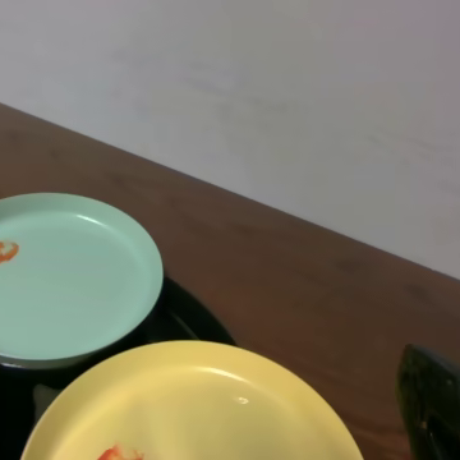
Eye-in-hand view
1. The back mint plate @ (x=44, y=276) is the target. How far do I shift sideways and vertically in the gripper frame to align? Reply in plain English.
You'd move 122 mm left and 111 mm down.
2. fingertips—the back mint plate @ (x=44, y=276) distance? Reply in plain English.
Distance from the fingertips to the back mint plate @ (x=44, y=276): 282 mm.
